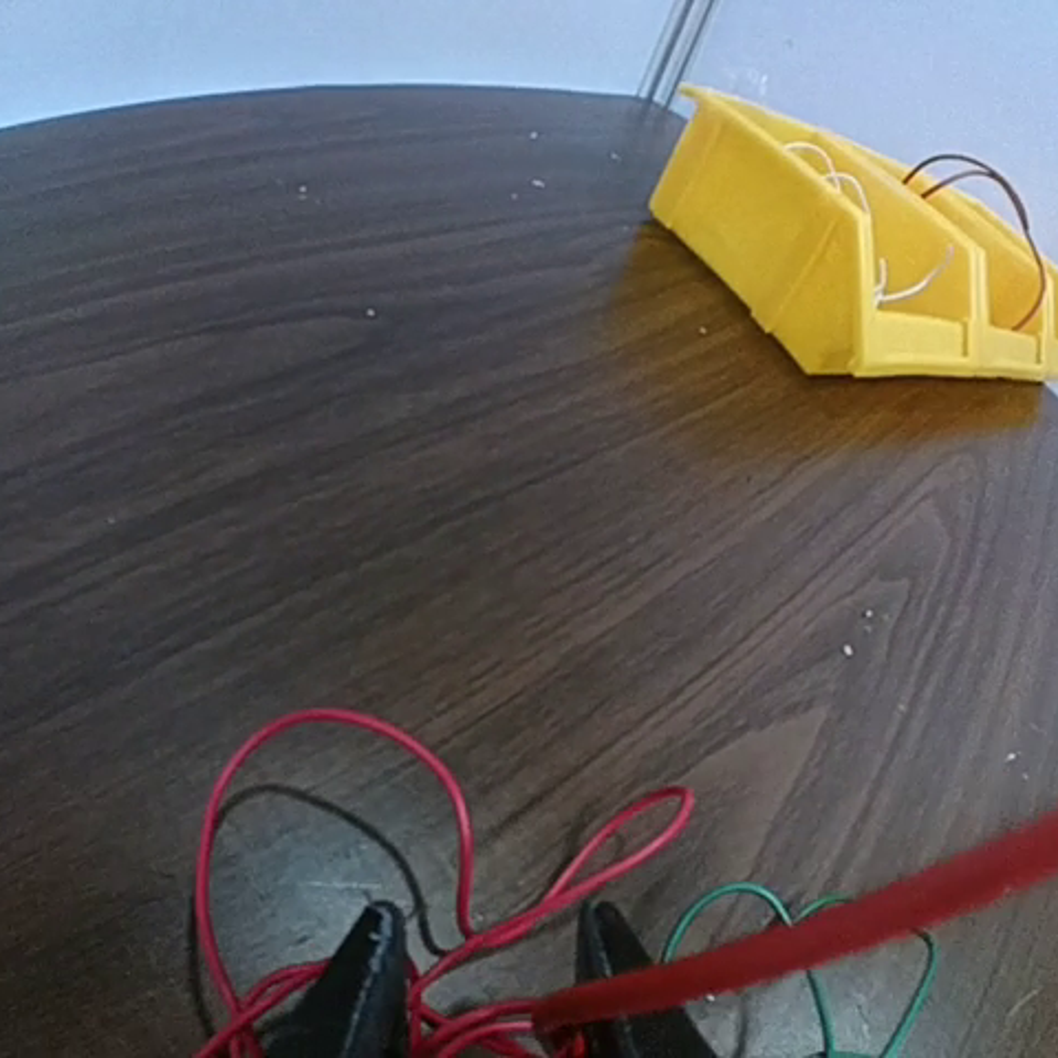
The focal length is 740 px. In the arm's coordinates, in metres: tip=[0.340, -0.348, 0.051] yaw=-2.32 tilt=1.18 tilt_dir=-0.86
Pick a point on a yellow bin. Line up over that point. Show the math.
Yellow bin: pixel (746, 192)
Spot straight below the gripper: (435, 977)
Offset right in the picture ≈ 0.121 m
Offset up in the picture ≈ 0.316 m
Picture right, in the arm's axes = (cos(yaw), sin(yaw)) = (cos(-2.32), sin(-2.32)) = (-0.681, -0.732)
Picture up, in the arm's axes = (-sin(yaw), cos(yaw)) = (0.732, -0.681)
Move = offset right × picture right + offset up × picture up = 0.121 × (-0.681, -0.732) + 0.316 × (0.732, -0.681) = (0.149, -0.304) m
Goal = tip + move = (0.340, -0.348) + (0.149, -0.304) = (0.489, -0.652) m
Length of the move = √(0.149² + (-0.304)²) = 0.339 m
Lined up before the move (within 0.02 m)? 0.339 ≥ 0.02, so no
